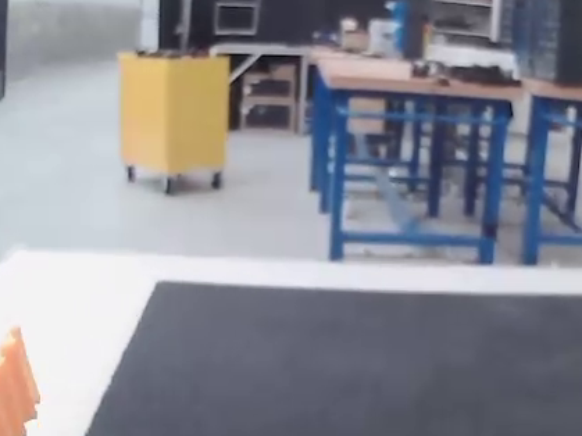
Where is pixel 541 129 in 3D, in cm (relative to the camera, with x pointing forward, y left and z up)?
(359.5, -122.5, 43.6)

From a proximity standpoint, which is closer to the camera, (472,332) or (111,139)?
(472,332)

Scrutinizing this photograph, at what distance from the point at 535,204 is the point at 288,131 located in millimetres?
4564

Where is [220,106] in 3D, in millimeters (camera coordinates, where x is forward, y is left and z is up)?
(5273, 495, 774)

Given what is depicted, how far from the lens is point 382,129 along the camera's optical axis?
19.229ft

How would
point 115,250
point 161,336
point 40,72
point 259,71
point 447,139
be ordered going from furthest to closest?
point 40,72 → point 259,71 → point 447,139 → point 115,250 → point 161,336

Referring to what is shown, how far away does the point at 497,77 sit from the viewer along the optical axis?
3345mm

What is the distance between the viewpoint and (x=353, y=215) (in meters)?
4.38

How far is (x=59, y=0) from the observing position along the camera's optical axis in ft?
29.10

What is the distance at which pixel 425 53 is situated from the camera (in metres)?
4.53

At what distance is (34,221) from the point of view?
422.8 centimetres

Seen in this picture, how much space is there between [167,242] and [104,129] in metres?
3.65

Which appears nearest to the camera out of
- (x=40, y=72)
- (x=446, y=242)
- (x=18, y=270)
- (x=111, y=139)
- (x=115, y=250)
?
(x=18, y=270)

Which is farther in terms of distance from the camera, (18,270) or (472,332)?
(18,270)

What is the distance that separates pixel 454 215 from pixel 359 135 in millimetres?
1497

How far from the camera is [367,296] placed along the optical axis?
100.7cm

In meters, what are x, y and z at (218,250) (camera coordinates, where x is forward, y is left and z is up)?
(3.890, 0.367, -0.165)

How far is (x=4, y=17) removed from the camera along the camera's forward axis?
7.87 metres

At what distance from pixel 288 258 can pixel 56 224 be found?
55.11 inches

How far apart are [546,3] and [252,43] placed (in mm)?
5116

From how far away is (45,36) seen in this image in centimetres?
873.3

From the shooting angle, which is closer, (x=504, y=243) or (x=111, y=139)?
(x=504, y=243)

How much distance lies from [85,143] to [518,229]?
4.04 metres
